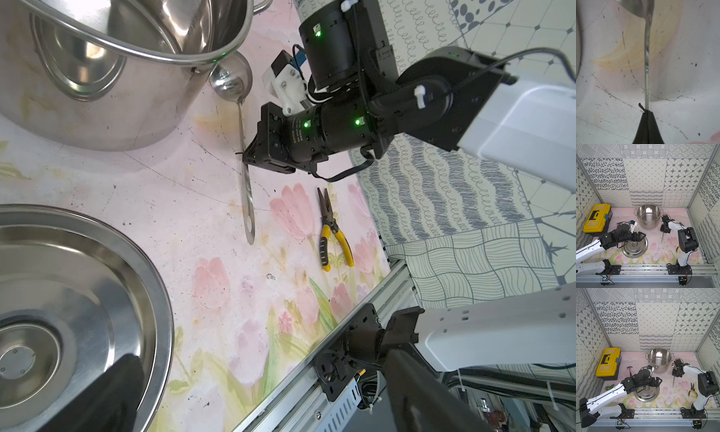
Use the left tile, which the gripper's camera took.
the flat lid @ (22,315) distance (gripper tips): 250 millimetres
